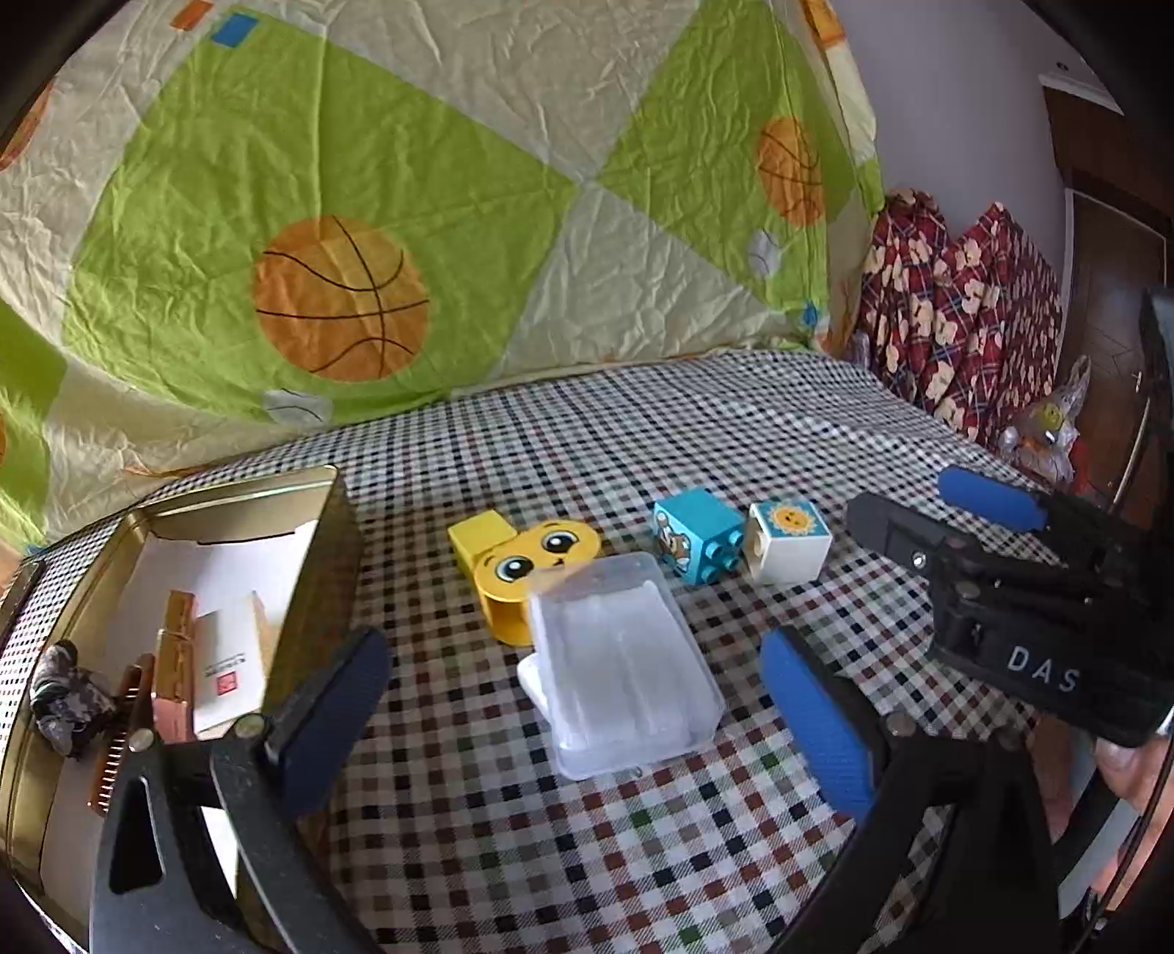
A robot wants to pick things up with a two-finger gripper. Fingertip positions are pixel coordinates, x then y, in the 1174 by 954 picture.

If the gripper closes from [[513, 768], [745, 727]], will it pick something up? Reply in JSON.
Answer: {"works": true}

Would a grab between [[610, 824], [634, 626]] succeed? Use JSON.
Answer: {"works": false, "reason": "finger_hits_object"}

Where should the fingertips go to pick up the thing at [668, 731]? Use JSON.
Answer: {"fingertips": [[497, 703], [710, 643]]}

